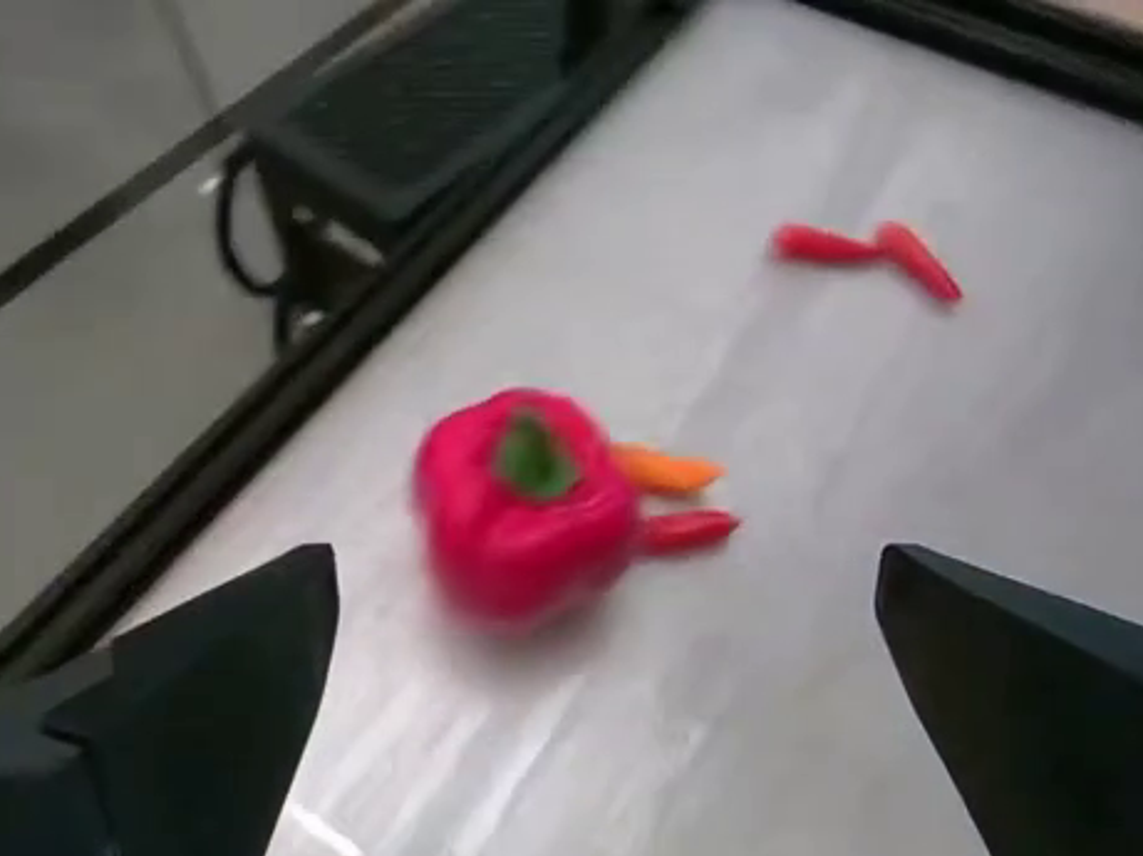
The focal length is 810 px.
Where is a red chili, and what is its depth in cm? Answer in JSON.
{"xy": [896, 239], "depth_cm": 40.6}
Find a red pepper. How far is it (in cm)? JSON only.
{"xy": [526, 499], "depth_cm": 24.3}
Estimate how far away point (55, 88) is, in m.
1.77
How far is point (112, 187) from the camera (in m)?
1.60
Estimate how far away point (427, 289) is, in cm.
38.4
